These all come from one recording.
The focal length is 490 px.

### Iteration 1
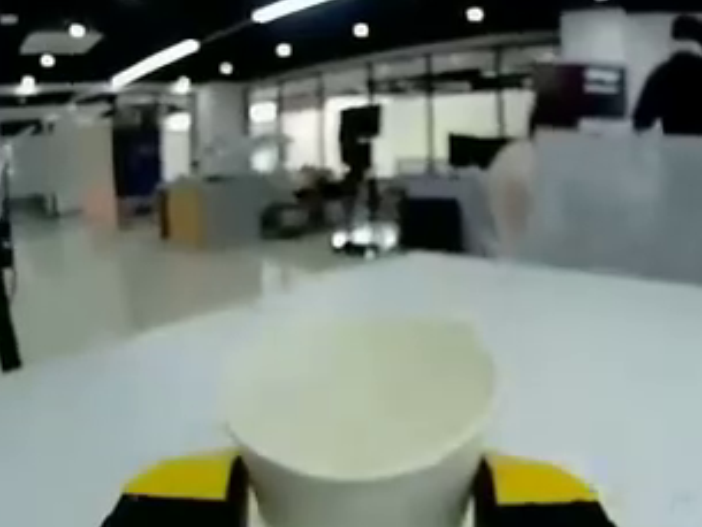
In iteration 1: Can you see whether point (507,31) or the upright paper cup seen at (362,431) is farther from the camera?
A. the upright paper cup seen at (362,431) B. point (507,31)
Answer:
B
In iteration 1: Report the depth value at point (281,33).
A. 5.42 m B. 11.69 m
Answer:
A

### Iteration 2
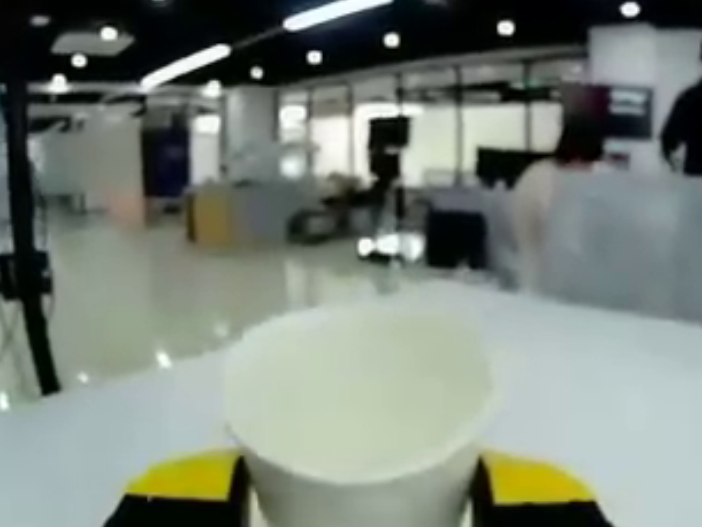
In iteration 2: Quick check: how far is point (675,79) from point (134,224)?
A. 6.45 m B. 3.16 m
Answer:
A
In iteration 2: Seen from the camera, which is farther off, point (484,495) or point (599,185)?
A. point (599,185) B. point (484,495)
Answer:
A
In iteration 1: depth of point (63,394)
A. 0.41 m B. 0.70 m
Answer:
A
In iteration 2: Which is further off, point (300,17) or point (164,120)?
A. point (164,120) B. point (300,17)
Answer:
A
